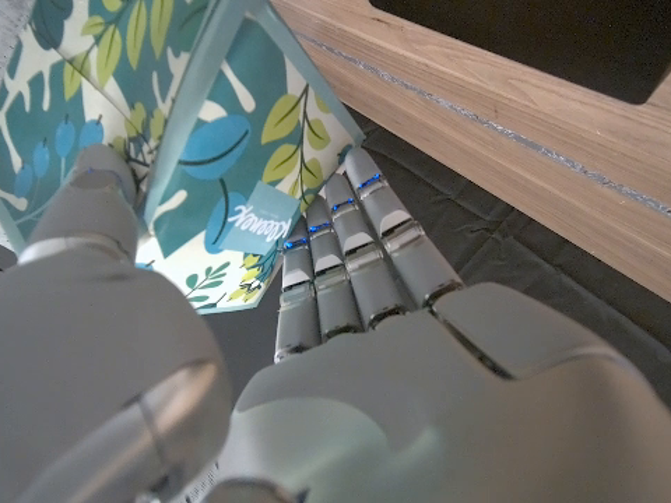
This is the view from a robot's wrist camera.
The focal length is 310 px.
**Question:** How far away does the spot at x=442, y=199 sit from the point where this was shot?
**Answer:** 27.6 inches

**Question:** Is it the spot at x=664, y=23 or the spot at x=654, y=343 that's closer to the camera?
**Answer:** The spot at x=664, y=23

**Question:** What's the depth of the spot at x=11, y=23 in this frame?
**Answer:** 24.6 inches

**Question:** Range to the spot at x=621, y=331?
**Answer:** 20.1 inches

